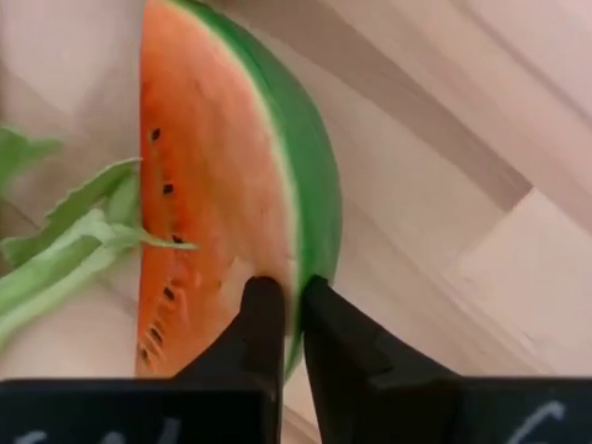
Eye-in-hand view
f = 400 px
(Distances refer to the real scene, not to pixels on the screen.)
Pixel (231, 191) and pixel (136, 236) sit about 2.4 in from each other.
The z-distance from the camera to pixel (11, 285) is 6.2 in.
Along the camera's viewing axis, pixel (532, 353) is 6.8 in out.
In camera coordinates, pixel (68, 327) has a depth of 6.9 in.
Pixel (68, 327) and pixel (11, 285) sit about 1.3 in from each other.
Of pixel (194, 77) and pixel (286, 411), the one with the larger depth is pixel (286, 411).
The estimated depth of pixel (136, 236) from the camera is 6.0 in.
